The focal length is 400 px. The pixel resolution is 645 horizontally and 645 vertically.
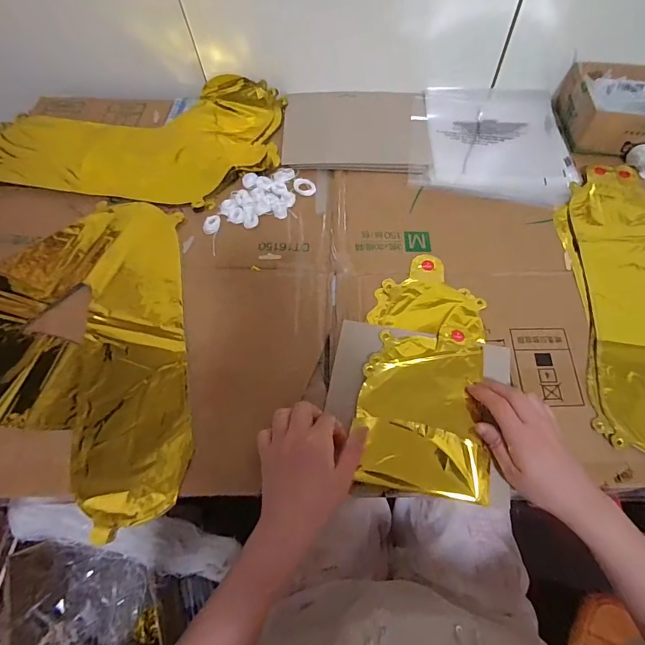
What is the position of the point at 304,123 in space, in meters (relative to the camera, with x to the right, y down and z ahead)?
(-0.028, -0.337, 0.668)

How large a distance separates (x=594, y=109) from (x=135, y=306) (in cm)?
66.4

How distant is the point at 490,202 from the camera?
532 millimetres

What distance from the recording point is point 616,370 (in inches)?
16.58

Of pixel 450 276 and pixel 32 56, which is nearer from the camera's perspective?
pixel 450 276

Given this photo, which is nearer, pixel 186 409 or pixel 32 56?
pixel 186 409

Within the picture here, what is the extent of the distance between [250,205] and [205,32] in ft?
0.902

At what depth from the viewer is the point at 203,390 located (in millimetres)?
443

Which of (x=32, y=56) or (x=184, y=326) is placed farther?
(x=32, y=56)

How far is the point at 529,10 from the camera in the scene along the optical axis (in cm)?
51.3

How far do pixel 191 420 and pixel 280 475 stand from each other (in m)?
0.118

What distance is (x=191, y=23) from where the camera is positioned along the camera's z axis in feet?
1.860

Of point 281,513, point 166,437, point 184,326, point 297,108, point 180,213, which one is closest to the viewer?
point 281,513

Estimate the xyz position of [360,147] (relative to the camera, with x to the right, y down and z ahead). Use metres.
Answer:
(0.069, -0.305, 0.678)

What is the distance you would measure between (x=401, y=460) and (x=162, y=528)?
1.979ft

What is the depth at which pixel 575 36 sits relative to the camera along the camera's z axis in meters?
0.541

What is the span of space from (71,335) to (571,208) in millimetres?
640

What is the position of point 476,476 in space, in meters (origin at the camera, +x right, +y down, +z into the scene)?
(0.151, 0.149, 0.387)

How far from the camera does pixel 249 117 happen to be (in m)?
0.620

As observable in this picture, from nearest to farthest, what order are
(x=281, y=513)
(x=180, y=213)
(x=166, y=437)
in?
(x=281, y=513) → (x=166, y=437) → (x=180, y=213)

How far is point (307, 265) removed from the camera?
503 mm

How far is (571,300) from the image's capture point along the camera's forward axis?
460 millimetres

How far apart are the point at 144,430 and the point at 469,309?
367 millimetres
